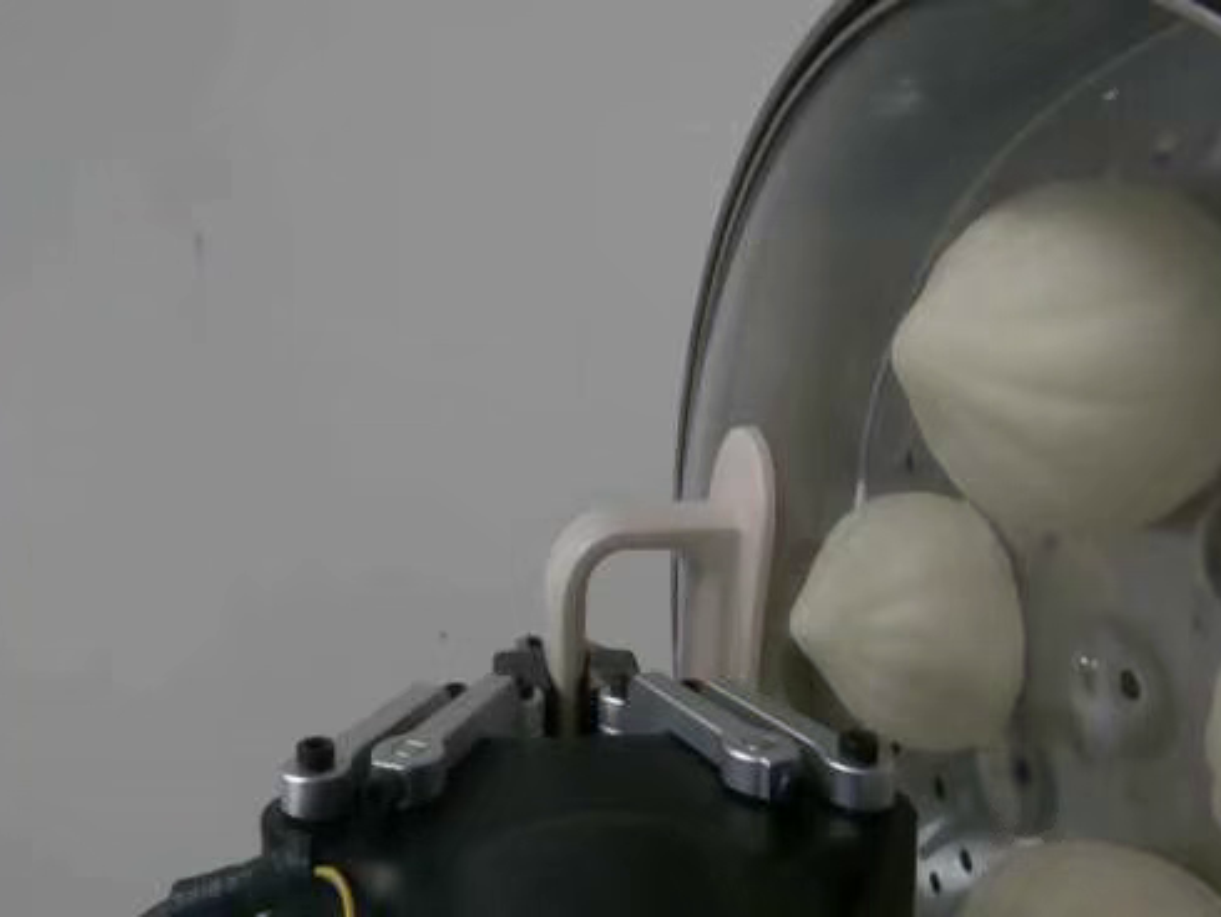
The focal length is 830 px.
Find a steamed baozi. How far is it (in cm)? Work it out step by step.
Position in the image: (905, 609)
Endpoints: (907, 494), (907, 743)
Size in the image = 743 - 494 = 249 px
Actual size ≈ 7.5 cm
Distance = focal length × actual size / size in the image = 830 × 7.5 / 249 = 25.0 cm
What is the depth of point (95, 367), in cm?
47.9
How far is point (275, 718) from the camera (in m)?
0.493
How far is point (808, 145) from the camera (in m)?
0.228
